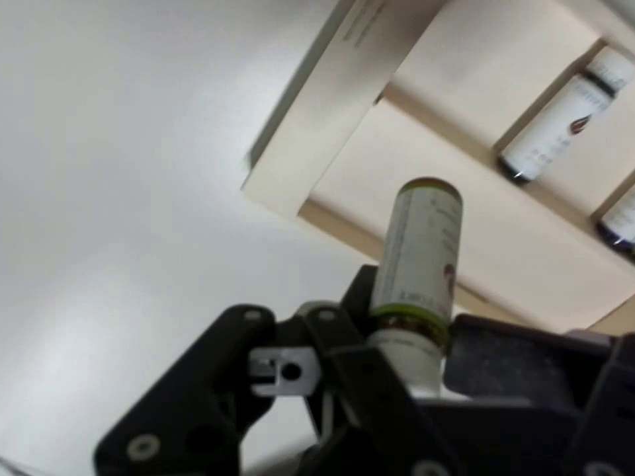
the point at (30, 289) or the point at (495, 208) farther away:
The point at (30, 289).
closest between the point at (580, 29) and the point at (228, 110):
The point at (580, 29).
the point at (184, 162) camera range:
31.1 cm.
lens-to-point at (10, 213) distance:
33.9 cm.
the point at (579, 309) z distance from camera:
35.8 cm.
